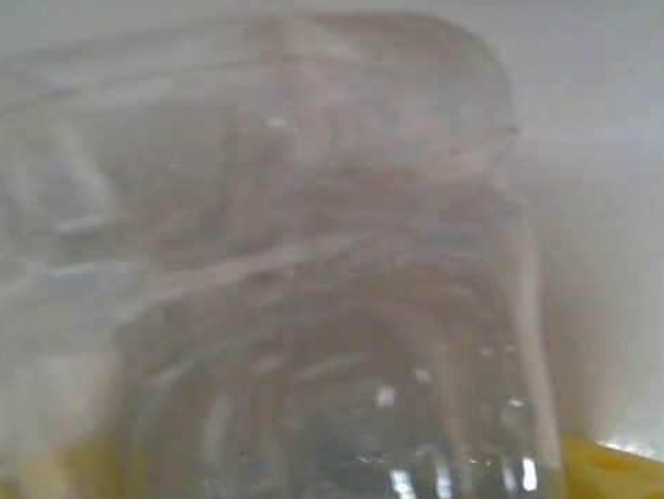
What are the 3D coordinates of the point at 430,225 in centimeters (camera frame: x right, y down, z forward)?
(1.5, -0.4, 8.7)

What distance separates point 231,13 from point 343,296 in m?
0.047

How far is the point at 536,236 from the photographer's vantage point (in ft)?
0.288

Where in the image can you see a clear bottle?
[288,346]

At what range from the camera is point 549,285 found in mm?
89

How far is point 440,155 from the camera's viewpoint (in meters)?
0.086

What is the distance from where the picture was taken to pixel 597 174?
0.087 meters

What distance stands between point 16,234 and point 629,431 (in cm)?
10.5

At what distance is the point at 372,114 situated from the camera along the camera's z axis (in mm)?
85

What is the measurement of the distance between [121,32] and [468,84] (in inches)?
2.13

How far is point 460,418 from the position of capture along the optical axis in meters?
0.087

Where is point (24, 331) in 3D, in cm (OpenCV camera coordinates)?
(-5.0, 1.3, 8.7)

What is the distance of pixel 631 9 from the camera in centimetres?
8.5

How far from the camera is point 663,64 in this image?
8.5 cm

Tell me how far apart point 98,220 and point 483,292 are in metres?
0.062
